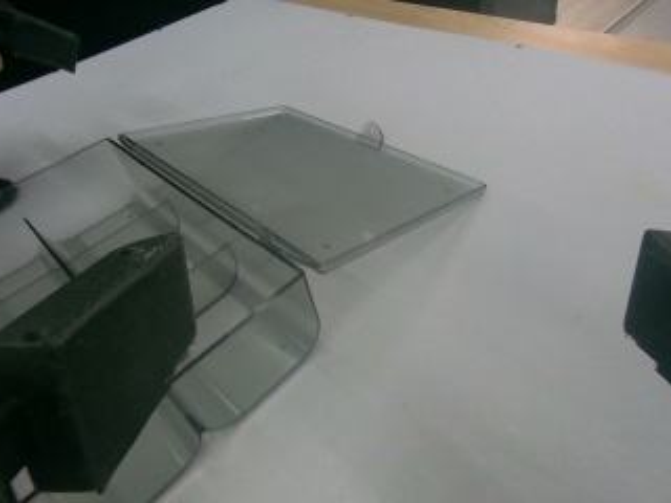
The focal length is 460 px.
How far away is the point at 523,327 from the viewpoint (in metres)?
0.19

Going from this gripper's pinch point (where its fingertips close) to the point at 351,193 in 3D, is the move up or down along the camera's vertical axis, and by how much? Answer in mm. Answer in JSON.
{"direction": "up", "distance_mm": 43}

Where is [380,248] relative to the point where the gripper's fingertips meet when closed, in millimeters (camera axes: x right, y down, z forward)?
(5, -10, 123)

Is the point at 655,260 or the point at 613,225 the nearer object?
the point at 655,260

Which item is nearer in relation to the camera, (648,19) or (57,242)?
(57,242)

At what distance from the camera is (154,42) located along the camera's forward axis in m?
0.51

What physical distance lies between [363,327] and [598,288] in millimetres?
107

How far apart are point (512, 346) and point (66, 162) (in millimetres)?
252

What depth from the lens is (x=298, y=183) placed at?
287 millimetres

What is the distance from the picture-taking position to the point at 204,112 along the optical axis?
0.38 metres

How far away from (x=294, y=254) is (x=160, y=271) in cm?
10.0

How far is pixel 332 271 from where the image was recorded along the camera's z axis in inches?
9.03

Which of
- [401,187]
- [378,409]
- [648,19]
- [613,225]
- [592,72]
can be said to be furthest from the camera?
[648,19]

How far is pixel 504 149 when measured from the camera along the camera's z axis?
275 millimetres

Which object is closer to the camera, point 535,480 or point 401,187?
point 535,480

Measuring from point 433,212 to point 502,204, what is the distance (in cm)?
3.8

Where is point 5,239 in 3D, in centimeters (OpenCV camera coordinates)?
(-17.8, -0.6, 26.2)

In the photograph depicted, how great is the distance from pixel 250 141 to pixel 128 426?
28.3 cm

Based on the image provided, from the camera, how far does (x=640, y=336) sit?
0.08 metres

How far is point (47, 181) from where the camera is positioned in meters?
0.26

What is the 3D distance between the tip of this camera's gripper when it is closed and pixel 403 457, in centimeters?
8.2

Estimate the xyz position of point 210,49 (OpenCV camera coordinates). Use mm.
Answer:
(-126, -206, 475)

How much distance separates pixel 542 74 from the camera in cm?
33.4

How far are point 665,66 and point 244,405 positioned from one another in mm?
400

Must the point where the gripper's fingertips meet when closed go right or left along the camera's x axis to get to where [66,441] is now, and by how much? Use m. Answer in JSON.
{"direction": "left", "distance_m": 0.054}

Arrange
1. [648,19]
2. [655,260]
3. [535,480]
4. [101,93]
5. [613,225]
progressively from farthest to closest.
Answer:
[648,19] → [101,93] → [613,225] → [535,480] → [655,260]

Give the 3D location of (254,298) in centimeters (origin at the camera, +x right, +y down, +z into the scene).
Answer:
(-3.8, 2.3, 22.4)
